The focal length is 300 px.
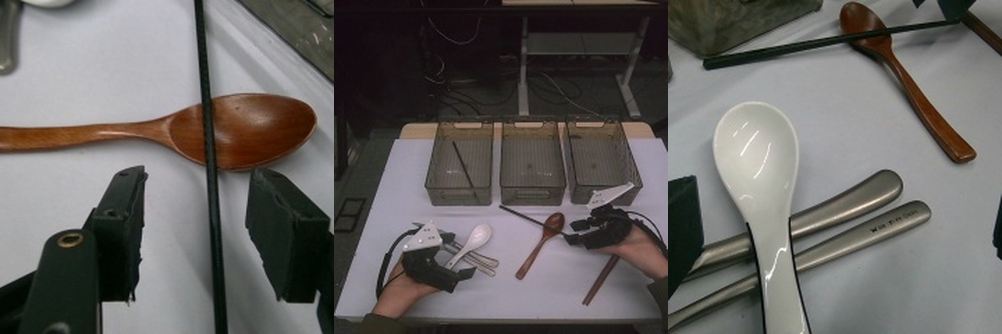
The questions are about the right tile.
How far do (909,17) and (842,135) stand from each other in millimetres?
207

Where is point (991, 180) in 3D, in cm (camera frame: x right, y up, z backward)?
(9.6, -0.8, -18.9)

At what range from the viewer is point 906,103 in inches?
8.80

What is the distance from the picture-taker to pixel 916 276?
0.140 meters

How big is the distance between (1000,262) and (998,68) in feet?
0.662

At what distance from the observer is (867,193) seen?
15.9 cm

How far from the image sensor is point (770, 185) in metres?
0.142

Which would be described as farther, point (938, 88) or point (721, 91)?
point (938, 88)

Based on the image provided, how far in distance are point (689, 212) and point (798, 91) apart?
5.89 inches

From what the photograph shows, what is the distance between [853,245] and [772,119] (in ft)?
0.256

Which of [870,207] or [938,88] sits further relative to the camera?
[938,88]

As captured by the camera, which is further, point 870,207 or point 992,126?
point 992,126

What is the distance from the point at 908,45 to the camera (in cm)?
28.2

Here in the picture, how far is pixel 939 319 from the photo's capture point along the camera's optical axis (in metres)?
0.129

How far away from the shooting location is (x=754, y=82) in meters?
0.208

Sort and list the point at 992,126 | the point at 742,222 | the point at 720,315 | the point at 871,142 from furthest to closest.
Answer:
the point at 992,126 → the point at 871,142 → the point at 742,222 → the point at 720,315

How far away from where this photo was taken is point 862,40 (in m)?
0.251

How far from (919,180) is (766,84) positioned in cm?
12.1

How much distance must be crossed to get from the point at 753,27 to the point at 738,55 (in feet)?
0.107

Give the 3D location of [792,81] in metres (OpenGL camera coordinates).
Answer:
(-0.031, 0.062, -0.217)

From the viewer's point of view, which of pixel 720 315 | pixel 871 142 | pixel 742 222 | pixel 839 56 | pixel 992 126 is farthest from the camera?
pixel 839 56

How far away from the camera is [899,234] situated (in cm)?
15.2

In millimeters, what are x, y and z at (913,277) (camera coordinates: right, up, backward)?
(36, -50, -139)
